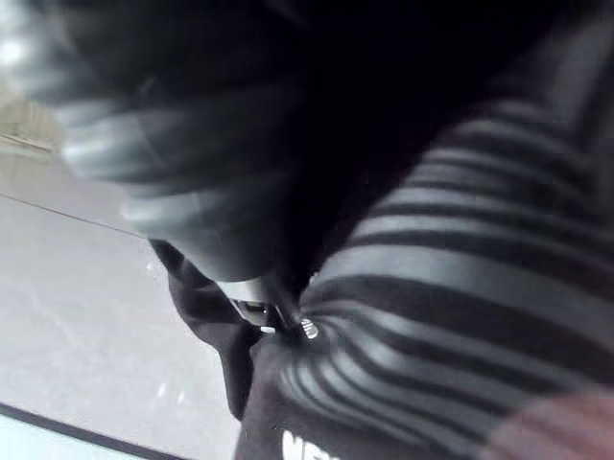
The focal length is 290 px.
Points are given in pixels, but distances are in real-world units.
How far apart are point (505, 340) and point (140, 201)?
2.58 inches

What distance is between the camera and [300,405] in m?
0.05

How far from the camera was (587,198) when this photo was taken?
47mm

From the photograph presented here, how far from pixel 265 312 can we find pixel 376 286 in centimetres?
3.4

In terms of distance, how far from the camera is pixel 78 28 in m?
0.04

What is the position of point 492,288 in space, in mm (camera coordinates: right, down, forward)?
(29, 7, 44)

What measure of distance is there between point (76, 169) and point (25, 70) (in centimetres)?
1.6

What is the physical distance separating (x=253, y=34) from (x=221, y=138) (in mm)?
16

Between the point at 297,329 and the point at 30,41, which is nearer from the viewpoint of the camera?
the point at 30,41

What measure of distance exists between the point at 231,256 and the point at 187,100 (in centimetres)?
3.0

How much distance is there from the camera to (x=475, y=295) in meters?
0.04

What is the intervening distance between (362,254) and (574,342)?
0.108 feet

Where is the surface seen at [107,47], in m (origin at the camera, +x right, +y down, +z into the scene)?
(-0.025, -0.026, 0.038)

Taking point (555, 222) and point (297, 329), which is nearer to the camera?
point (555, 222)

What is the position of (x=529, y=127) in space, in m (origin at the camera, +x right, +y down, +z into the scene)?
(0.039, -0.019, 0.049)

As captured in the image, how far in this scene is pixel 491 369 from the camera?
0.04m

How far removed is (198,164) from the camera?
4.9 cm

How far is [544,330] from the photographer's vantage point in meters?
0.04

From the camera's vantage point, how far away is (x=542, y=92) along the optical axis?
1.94 inches

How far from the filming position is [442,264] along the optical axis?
0.05m

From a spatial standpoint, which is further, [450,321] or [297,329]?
[297,329]
